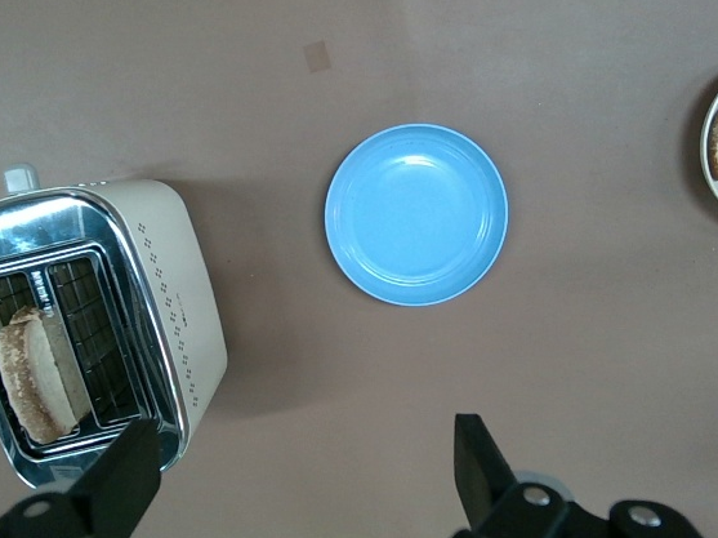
For the toaster to get to the blue plate at 417,199, it must be dragged across the image to the right.
Relative to the blue plate at 417,199, the toaster in camera depth is closer.
